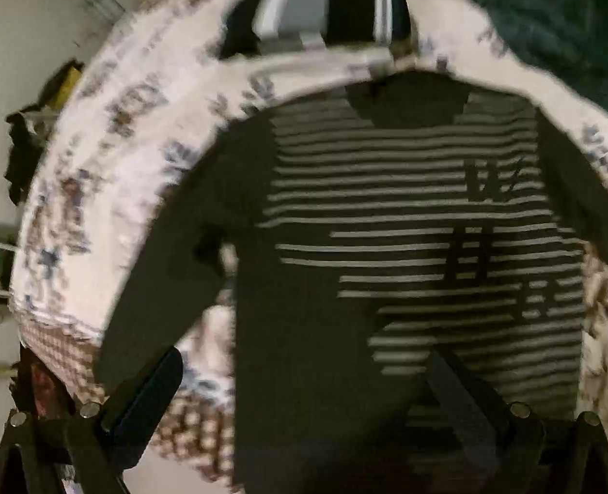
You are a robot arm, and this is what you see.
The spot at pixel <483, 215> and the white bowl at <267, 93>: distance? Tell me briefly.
I can't see the white bowl here.
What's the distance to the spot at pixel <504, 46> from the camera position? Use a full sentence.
The distance from the camera to the spot at pixel <504, 46> is 33.3cm.
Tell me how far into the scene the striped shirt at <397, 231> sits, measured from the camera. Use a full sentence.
The distance from the camera to the striped shirt at <397, 231> is 33.5cm.
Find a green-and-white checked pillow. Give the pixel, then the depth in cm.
I don't see a green-and-white checked pillow.
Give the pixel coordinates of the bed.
<73, 202>
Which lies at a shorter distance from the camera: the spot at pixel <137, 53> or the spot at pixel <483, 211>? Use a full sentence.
Weighing the spot at pixel <137, 53> against the spot at pixel <483, 211> for camera distance, the nearer is the spot at pixel <483, 211>.
